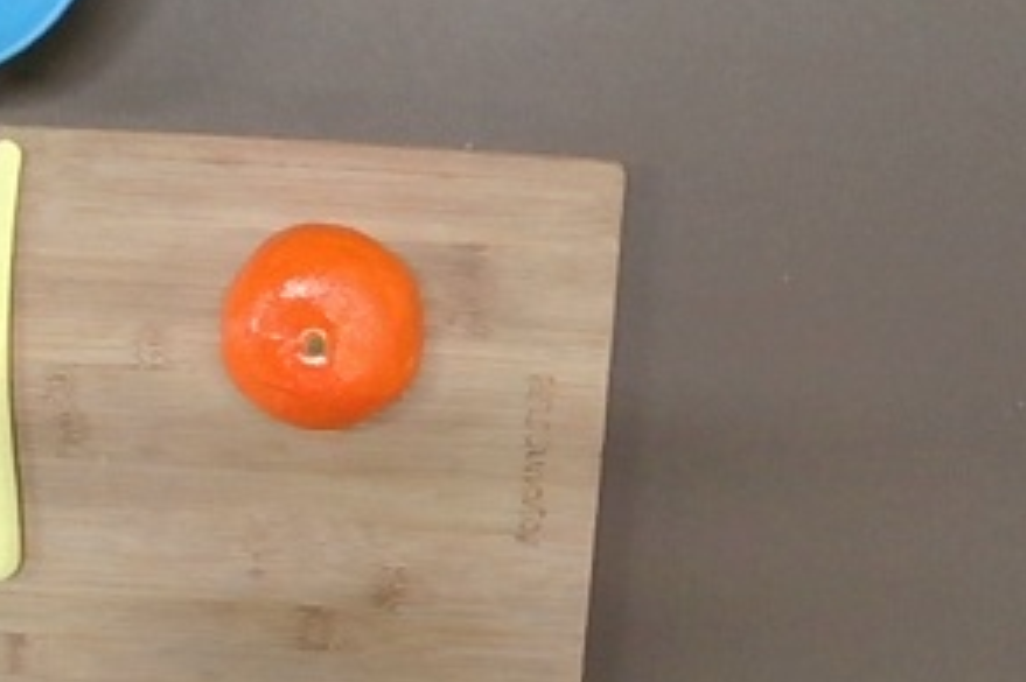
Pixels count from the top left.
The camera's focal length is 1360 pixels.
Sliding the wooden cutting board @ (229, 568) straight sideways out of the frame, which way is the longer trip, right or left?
right
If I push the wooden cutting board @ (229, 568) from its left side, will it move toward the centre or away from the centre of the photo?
toward the centre
